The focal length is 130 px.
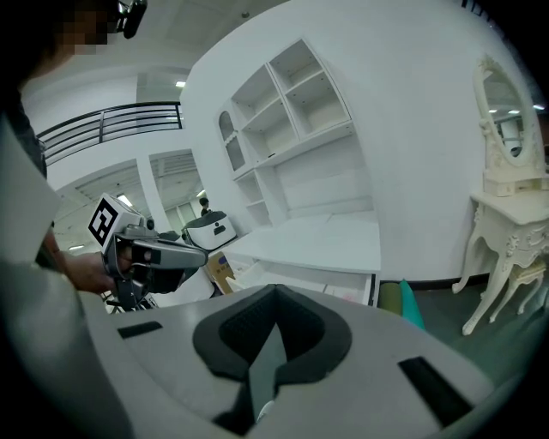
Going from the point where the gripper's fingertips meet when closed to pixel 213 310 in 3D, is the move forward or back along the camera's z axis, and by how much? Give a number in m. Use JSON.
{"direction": "back", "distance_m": 0.047}

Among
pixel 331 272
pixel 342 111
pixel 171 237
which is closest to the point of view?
pixel 331 272

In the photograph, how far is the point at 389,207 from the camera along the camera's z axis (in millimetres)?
674

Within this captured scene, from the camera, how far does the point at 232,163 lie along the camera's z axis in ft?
3.41

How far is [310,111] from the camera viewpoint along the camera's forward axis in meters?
0.72

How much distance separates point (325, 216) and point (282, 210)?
368mm

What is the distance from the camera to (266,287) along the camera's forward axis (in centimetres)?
10.3

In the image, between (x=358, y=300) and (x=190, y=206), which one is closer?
(x=358, y=300)

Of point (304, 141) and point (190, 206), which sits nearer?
point (304, 141)

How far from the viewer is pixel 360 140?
47.1 cm

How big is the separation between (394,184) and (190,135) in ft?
9.36

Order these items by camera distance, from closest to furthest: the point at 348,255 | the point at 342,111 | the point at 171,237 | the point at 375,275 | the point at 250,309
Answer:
the point at 250,309, the point at 375,275, the point at 348,255, the point at 342,111, the point at 171,237

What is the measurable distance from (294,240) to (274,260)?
18.6 cm

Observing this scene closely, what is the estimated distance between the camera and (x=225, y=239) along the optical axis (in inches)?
60.94

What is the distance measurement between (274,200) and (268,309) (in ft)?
3.22

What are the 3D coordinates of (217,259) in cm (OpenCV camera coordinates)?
(-56.4, 37.5, 116.4)

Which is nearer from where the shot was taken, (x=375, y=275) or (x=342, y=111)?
(x=375, y=275)

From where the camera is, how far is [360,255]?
40.2 cm

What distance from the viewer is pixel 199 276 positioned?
47.19 inches

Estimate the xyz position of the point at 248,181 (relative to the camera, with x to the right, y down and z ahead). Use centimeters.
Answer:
(-25.8, -36.8, 117.4)

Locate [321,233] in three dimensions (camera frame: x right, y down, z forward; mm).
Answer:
(248, 72, 685)

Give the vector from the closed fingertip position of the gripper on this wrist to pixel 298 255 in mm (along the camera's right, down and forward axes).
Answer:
(105, 99, 450)

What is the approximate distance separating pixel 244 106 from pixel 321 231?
1.17m

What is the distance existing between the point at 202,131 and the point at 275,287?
2.31 metres

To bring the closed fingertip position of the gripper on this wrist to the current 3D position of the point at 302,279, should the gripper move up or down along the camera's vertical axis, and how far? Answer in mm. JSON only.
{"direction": "down", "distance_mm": 227}

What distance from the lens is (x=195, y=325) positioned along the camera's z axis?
4.3cm

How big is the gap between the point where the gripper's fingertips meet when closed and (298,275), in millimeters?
563
